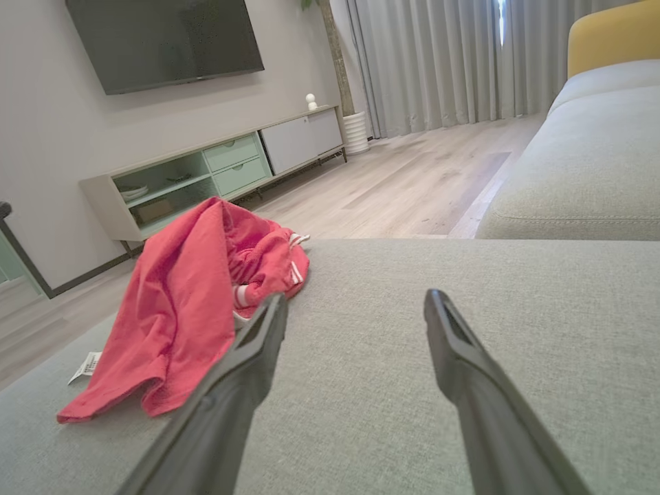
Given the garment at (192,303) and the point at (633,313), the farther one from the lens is the garment at (192,303).
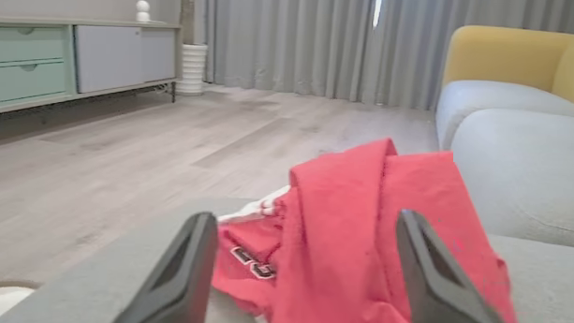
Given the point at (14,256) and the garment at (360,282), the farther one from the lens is the point at (14,256).
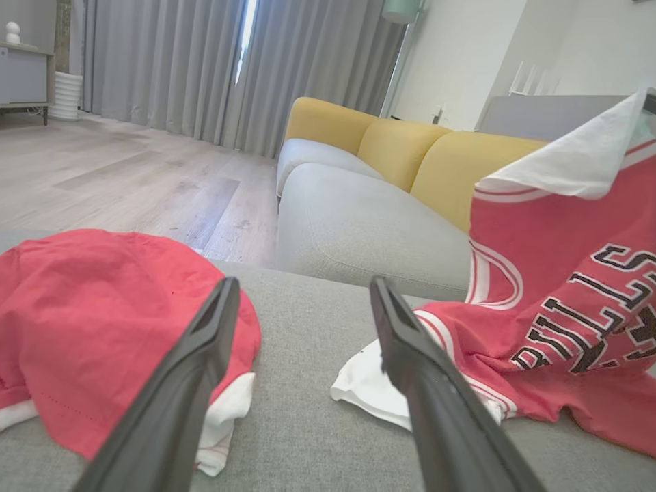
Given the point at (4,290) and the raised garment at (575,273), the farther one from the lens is the raised garment at (575,273).
